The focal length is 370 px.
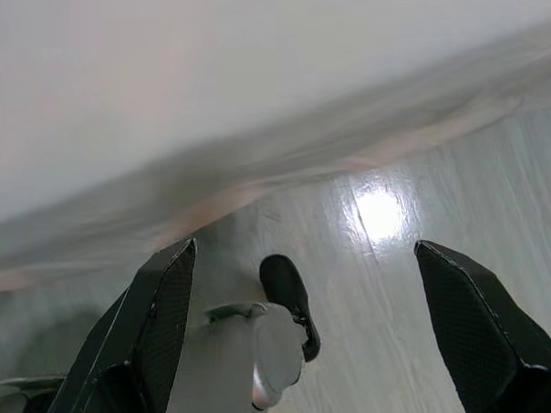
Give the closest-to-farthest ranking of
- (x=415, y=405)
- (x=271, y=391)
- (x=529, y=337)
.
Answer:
(x=529, y=337) → (x=271, y=391) → (x=415, y=405)

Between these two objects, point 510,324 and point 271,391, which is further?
point 271,391

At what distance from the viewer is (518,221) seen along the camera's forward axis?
64.3 cm

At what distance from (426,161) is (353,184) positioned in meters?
0.134

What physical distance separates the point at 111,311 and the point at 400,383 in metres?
0.679

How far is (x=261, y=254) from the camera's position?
66.7 centimetres

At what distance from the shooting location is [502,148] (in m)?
0.645

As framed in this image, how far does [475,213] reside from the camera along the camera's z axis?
0.644 m

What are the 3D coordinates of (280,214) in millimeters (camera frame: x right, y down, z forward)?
(8, 14, 665)

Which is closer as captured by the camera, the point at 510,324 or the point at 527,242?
the point at 510,324

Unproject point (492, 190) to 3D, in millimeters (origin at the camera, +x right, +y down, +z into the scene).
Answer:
(379, -29, 644)

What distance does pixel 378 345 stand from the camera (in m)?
0.643

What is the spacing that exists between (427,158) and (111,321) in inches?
25.84

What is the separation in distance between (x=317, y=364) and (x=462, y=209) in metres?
0.372

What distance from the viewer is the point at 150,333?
0.246ft

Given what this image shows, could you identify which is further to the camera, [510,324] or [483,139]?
[483,139]

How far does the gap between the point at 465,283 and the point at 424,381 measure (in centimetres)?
65.9

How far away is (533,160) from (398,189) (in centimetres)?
24.0

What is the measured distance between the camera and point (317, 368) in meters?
0.650

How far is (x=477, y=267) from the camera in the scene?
88 millimetres

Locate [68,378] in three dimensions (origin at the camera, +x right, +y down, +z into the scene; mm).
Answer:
(-36, 30, 65)

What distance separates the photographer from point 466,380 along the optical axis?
0.276 ft

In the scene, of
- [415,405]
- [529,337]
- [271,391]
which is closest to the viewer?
[529,337]
